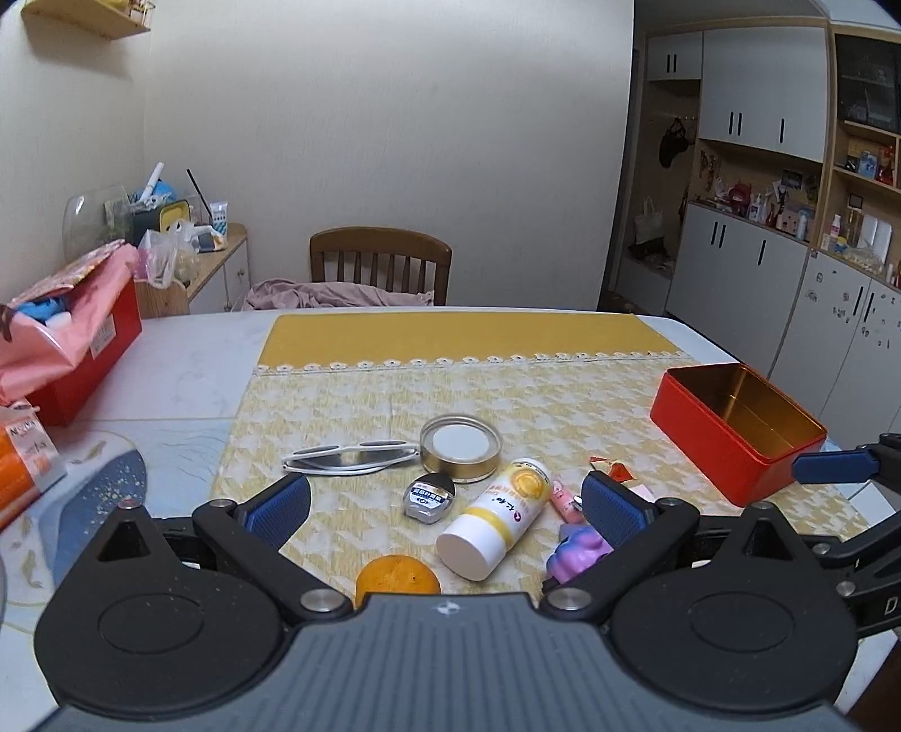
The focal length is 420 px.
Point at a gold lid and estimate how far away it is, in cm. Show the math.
Location: (458, 446)
Endpoints: (420, 448), (501, 448)
Span in pixels = 501 − 420 = 81 px
True span ≈ 7.6 cm
Distance from the camera = focal length × true span ÷ span in pixels = 420 × 7.6 ÷ 81 = 39.4 cm
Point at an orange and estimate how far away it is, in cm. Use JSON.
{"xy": [395, 572], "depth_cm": 23.0}
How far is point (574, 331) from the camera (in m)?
0.700
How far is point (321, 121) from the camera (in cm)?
106.7
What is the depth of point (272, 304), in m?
0.989
